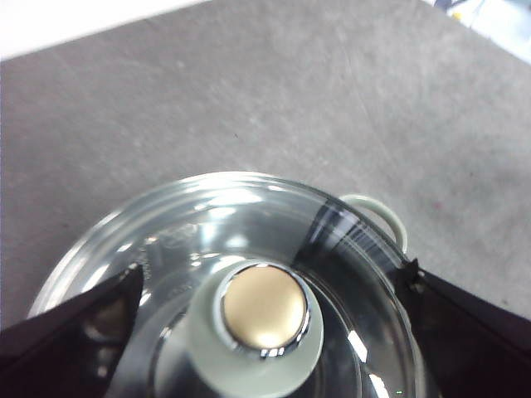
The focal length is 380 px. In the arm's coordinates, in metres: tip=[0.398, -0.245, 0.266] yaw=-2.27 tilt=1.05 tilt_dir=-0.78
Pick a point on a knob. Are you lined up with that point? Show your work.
Knob: pixel (264, 311)
Where the gripper would land if it went straight down: (256, 334)
Offset right in the picture ~ 0.004 m
Offset up in the picture ~ 0.011 m
Picture right, in the arm's axes = (cos(yaw), sin(yaw)) = (cos(-2.27), sin(-2.27)) = (-0.644, -0.765)
Picture up, in the arm's axes = (-sin(yaw), cos(yaw)) = (0.765, -0.644)
Move = offset right * picture right + offset up * picture up = 0.004 * (-0.644, -0.765) + 0.011 * (0.765, -0.644) = (0.006, -0.010) m
New position = tip + move = (0.398, -0.245) + (0.006, -0.010) = (0.404, -0.255) m
Length of the move = sqrt(0.006**2 + (-0.010)**2) = 0.012 m
Lined up (within 0.02 m)? 0.012 < 0.02, so yes
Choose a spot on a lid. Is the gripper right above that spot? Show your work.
Lid: pixel (216, 215)
Where the gripper would land if it went straight down: (256, 334)
Offset right in the picture ~ -0.027 m
Offset up in the picture ~ 0.117 m
Picture right, in the arm's axes = (cos(yaw), sin(yaw)) = (cos(-2.27), sin(-2.27)) = (-0.644, -0.765)
Picture up, in the arm's axes = (-sin(yaw), cos(yaw)) = (0.765, -0.644)
Move = offset right * picture right + offset up * picture up = -0.027 * (-0.644, -0.765) + 0.117 * (0.765, -0.644) = (0.107, -0.055) m
New position = tip + move = (0.398, -0.245) + (0.107, -0.055) = (0.505, -0.300) m
Length of the move = sqrt(0.107**2 + (-0.055)**2) = 0.120 m
Lined up (within 0.02 m)? 0.120 >= 0.02, so no
